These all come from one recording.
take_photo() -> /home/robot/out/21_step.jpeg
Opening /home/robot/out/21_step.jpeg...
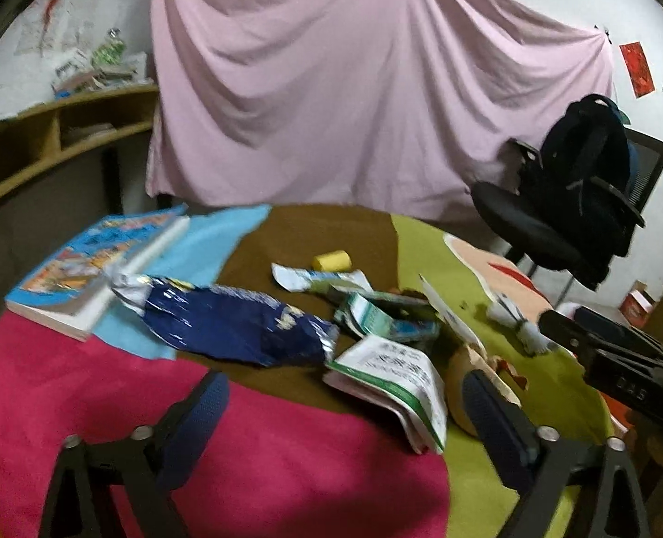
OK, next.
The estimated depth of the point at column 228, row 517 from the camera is 76 millimetres.
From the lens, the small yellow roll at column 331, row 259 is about 235 millimetres away.
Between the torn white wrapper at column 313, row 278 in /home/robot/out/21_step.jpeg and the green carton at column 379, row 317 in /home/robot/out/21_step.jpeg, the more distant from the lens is the torn white wrapper.
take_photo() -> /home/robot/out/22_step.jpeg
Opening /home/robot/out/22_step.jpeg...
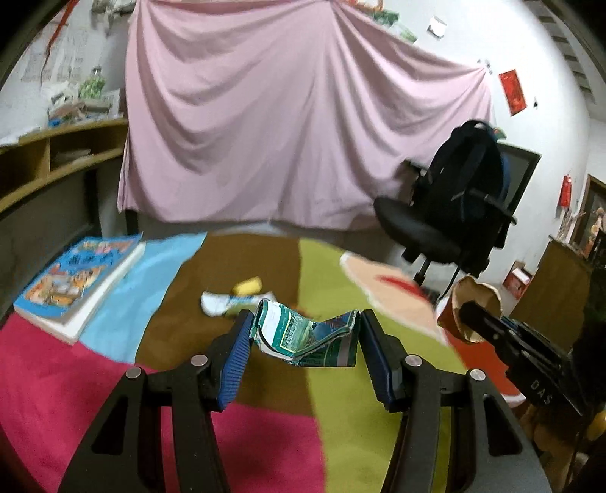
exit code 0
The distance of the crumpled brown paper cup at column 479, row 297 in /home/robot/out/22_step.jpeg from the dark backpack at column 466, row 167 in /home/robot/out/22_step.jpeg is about 689 millimetres.
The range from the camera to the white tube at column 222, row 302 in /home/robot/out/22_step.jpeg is 215 millimetres.
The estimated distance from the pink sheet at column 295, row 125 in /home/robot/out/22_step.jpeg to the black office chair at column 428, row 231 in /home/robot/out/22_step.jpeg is 674 millimetres.
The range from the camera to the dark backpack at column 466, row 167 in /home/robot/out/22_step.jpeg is 596 millimetres.
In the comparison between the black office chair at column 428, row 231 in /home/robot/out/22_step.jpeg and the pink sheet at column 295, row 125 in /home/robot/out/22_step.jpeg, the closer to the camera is the black office chair.
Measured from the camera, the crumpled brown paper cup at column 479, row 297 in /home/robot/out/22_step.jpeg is 144 millimetres away.
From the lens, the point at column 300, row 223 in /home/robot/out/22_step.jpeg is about 1096 millimetres away.
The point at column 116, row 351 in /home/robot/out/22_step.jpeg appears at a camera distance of 141 millimetres.
